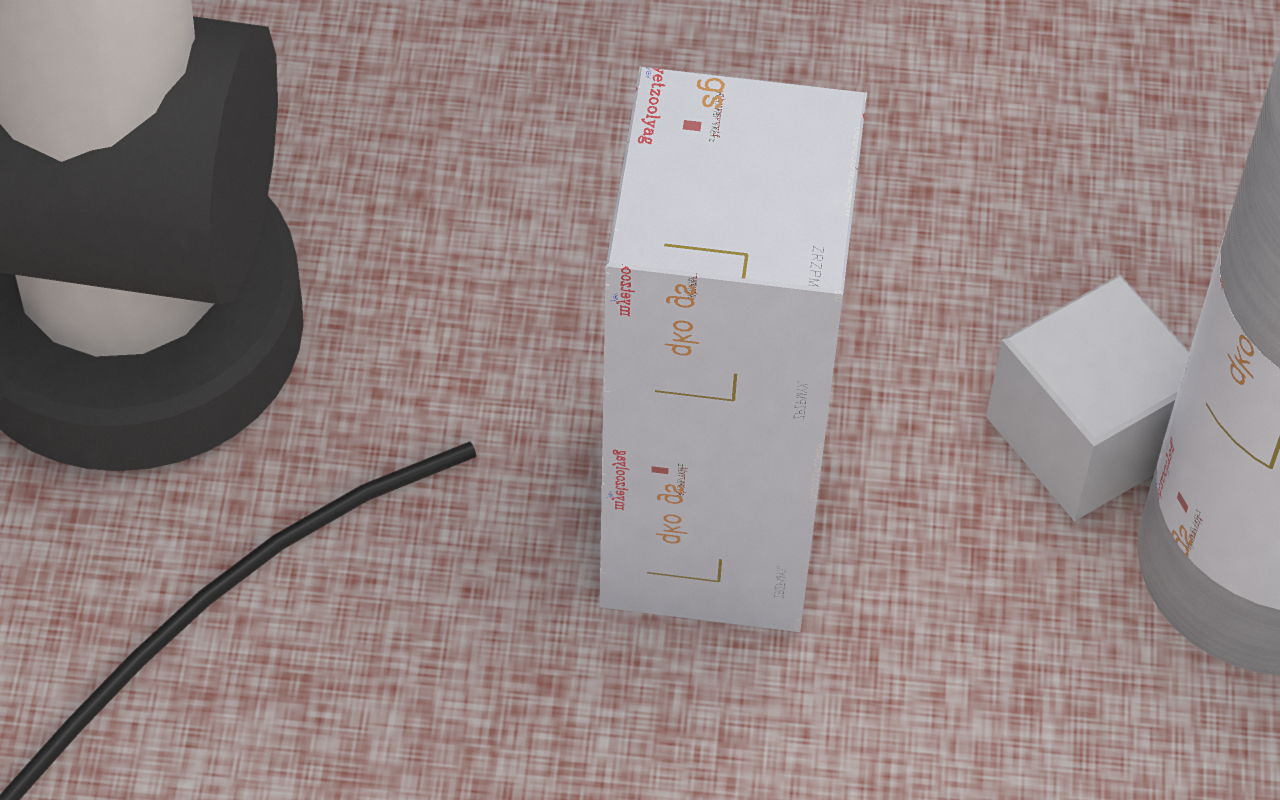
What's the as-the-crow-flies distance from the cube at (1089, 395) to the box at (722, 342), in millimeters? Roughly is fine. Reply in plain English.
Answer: Around 173 mm, point to point.
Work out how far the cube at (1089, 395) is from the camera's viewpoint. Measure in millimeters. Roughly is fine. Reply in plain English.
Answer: I'd say 998 mm.
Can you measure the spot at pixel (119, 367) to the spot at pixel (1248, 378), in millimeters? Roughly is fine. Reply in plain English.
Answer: About 360 mm apart.
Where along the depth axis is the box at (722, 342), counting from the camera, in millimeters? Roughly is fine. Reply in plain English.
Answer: Roughly 874 mm.
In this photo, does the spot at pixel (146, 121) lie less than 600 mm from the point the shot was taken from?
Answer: No.
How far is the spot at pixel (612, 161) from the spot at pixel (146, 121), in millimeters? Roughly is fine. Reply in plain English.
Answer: Looks like 221 mm.
